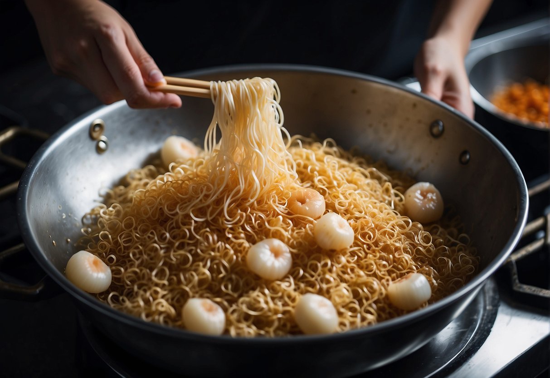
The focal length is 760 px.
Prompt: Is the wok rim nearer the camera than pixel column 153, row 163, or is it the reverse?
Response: The wok rim

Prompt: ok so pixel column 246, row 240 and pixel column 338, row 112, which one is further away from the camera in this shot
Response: Pixel column 338, row 112

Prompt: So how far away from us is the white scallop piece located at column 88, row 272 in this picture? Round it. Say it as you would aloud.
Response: Sixty centimetres

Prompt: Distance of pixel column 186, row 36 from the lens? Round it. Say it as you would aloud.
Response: Eighty-eight centimetres

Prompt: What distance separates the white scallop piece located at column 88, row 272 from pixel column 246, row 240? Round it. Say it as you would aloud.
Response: Thirteen centimetres

